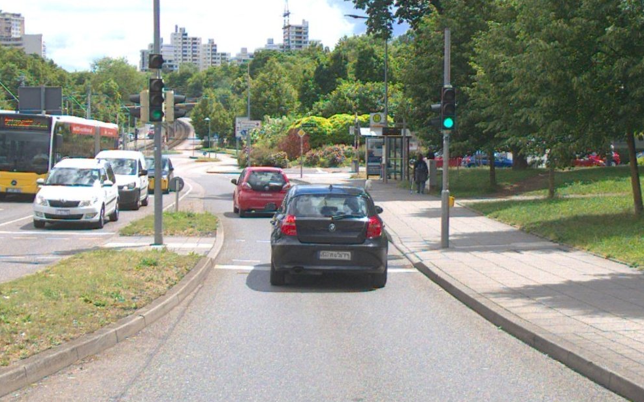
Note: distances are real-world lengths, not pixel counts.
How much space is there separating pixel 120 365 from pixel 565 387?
144 inches

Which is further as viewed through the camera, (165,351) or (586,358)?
(165,351)

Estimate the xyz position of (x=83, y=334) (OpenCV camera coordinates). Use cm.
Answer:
(-215, 115, 960)

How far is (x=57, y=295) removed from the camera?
12.0 meters

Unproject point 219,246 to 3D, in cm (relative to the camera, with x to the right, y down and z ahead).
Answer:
(-204, 87, 2118)

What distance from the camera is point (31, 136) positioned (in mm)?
36766

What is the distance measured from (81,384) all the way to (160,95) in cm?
1299

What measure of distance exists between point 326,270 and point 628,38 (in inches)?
417

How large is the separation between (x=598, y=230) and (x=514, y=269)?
6.71 m

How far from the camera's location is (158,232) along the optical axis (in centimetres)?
2356

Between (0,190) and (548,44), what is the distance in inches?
837

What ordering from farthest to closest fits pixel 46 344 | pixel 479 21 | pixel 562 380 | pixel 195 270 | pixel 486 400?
pixel 479 21 → pixel 195 270 → pixel 46 344 → pixel 562 380 → pixel 486 400

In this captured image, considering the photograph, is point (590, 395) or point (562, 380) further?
point (562, 380)

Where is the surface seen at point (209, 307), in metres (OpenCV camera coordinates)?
(-1.38, 1.25, 13.04)

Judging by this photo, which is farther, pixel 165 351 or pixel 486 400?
pixel 165 351

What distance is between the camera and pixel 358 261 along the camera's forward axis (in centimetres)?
1406

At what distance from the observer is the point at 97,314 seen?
1089 cm

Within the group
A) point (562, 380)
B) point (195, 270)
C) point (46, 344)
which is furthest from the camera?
point (195, 270)

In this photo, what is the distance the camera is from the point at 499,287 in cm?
1408

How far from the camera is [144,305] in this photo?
1171 cm

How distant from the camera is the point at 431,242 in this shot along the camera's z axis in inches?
890

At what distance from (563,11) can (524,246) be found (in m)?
5.47

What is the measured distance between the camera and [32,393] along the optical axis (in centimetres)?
780
